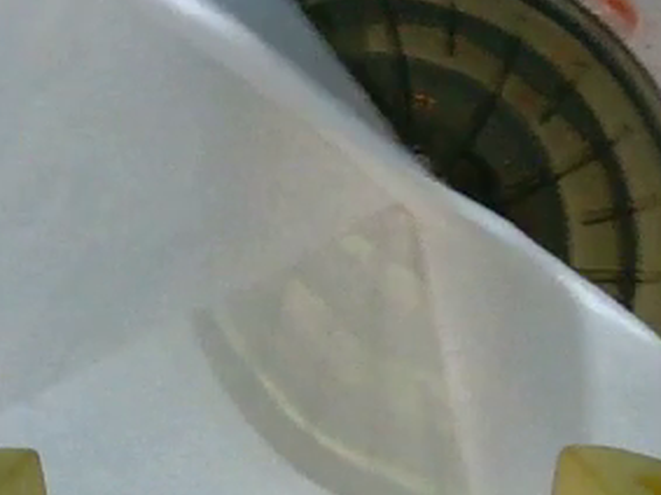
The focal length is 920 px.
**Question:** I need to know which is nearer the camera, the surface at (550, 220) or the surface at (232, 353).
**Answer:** surface at (232, 353)

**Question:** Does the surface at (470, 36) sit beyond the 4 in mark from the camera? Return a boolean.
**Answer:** True

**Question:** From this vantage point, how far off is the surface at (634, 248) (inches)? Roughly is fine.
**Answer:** 6

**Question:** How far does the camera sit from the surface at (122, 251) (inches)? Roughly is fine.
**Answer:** 5

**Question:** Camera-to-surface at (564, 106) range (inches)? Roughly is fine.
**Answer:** 6

